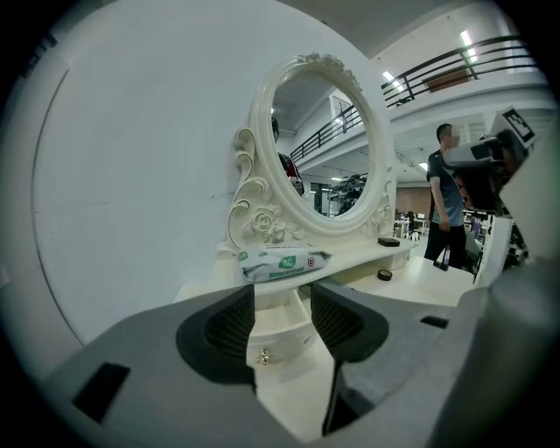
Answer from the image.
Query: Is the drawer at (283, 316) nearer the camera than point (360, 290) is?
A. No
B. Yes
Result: B
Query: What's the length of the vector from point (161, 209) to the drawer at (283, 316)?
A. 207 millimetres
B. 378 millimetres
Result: B
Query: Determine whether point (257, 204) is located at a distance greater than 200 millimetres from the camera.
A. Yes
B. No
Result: A
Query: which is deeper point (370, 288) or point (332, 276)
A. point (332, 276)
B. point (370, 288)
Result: A
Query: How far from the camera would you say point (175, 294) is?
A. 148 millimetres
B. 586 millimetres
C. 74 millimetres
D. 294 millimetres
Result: D
